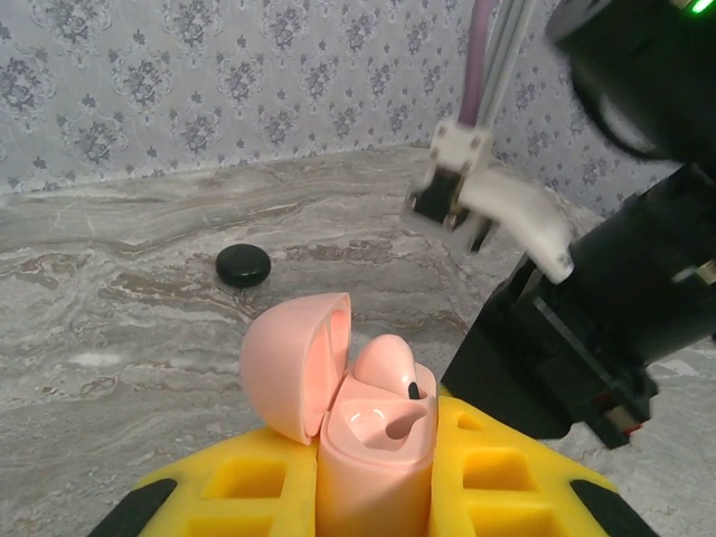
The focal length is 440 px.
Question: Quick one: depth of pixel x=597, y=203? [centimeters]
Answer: Around 75.3 cm.

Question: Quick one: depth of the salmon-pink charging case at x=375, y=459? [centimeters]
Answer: Around 6.8 cm.

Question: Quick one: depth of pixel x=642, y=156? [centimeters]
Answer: Around 13.6 cm.

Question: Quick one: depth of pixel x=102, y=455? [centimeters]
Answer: Around 25.8 cm.

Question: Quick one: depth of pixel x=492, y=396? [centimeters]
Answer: Around 16.7 cm.

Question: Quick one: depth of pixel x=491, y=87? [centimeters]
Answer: Around 83.6 cm.

